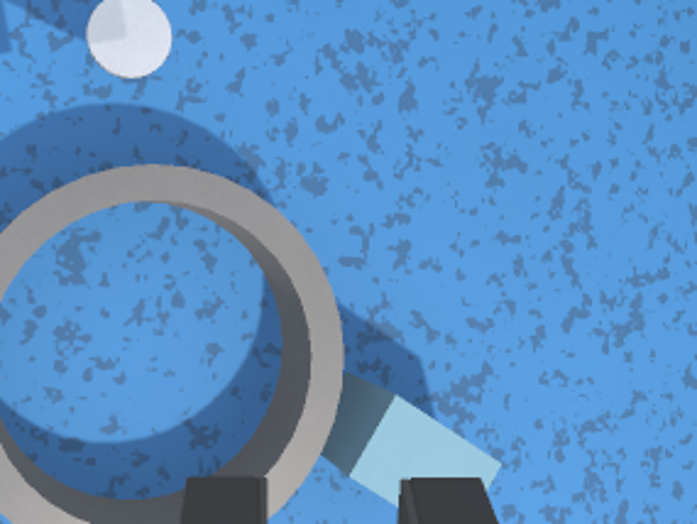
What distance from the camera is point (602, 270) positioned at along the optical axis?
0.912 ft

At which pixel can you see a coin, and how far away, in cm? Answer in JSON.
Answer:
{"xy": [128, 35], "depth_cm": 22.2}

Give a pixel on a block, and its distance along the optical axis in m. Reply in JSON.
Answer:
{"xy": [397, 441], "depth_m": 0.220}

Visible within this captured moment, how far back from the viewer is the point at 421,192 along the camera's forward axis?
0.839ft

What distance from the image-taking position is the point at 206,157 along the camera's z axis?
23.3 centimetres

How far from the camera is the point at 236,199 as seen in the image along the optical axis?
212mm
